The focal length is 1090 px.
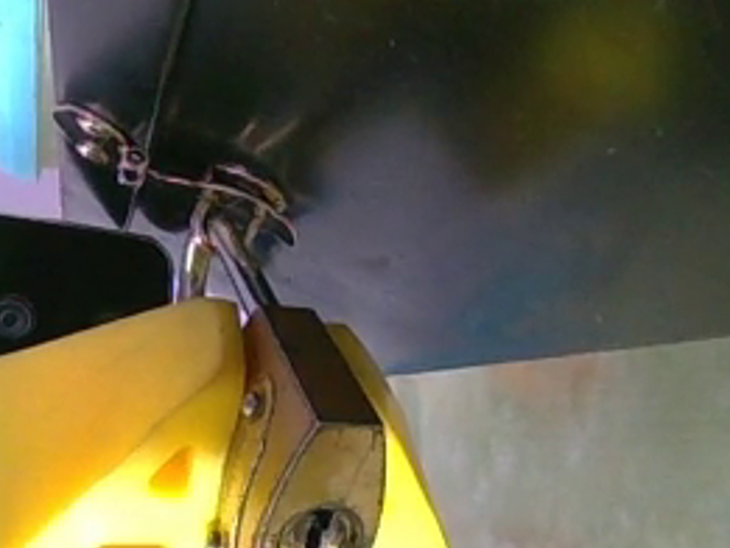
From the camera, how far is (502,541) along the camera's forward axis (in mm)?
370

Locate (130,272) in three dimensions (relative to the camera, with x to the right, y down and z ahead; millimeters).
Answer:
(-46, 0, 217)

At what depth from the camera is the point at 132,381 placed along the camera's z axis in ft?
0.403

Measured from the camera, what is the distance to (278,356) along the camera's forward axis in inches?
4.54

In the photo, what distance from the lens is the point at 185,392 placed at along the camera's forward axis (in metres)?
0.118

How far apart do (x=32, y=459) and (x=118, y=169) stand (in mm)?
50

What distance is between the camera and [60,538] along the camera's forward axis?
116 mm

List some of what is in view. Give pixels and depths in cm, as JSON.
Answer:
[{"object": "brass padlock", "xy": [295, 479], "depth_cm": 10.6}]

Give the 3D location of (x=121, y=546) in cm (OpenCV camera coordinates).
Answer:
(-2.7, 3.0, 12.2)

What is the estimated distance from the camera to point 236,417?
0.119m

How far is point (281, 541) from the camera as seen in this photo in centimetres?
11.0

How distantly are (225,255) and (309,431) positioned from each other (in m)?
0.052

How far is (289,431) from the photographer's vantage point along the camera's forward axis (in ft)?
0.355
